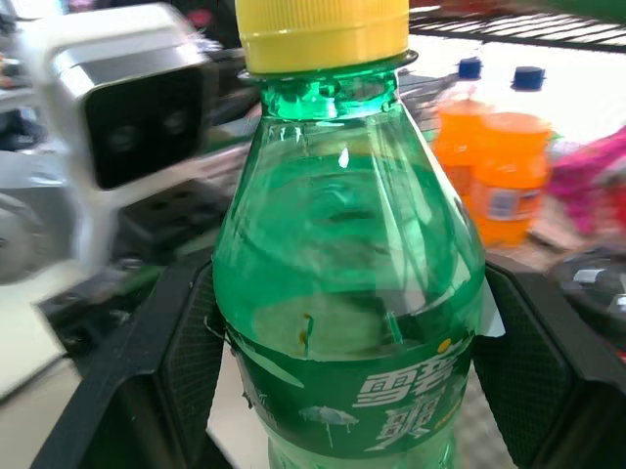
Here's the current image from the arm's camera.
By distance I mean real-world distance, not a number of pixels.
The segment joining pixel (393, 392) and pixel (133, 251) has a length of 98 millimetres.
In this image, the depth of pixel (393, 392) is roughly 65 millimetres.
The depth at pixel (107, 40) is 103 millimetres.
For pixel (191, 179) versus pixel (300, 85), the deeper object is pixel (191, 179).
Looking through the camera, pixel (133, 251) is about 128 millimetres away.
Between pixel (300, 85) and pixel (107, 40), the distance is 74 millimetres.
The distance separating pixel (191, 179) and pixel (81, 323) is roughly 64 millimetres.
